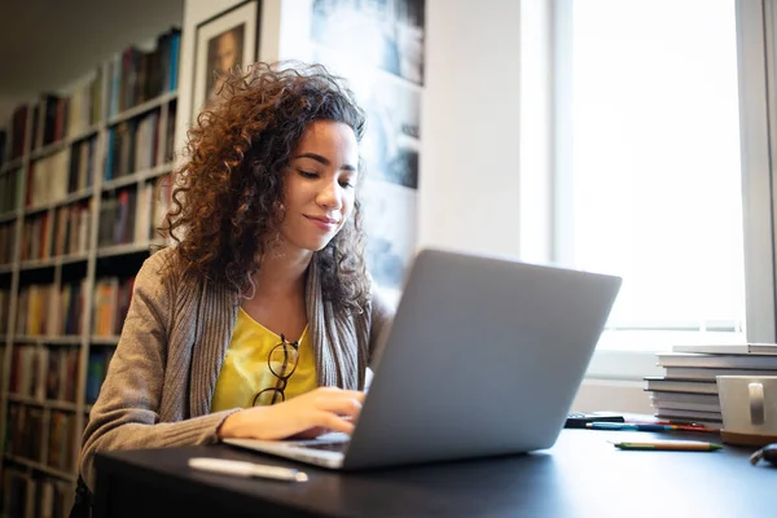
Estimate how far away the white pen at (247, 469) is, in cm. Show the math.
Edge pixels: (187, 462), (308, 477)
Real size across the line of sight ≈ 10.5 cm
Apparent size = √((308 - 187)² + (477 - 462)²) = 122 px
Focal length ≈ 690 px
Depth = focal length · real size / apparent size = 690 · 10.5 / 122 = 59.4 cm
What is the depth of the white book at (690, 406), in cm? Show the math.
Edge pixels: (652, 405), (720, 407)
Real size across the line of sight ≈ 12.1 cm
Apparent size = √((720 - 652)² + (407 - 405)²) = 68 px
Depth = focal length · real size / apparent size = 690 · 12.1 / 68 = 122.8 cm
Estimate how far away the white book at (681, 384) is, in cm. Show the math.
Edge pixels: (646, 384), (716, 387)
Real size across the line of sight ≈ 12.4 cm
Apparent size = √((716 - 646)² + (387 - 384)²) = 70 px
Depth = focal length · real size / apparent size = 690 · 12.4 / 70 = 122.2 cm
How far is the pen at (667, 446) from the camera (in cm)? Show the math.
Edge pixels: (613, 445), (721, 445)
Real size across the line of sight ≈ 14.0 cm
Apparent size = 721 - 613 = 108 px
Depth = focal length · real size / apparent size = 690 · 14.0 / 108 = 89.4 cm
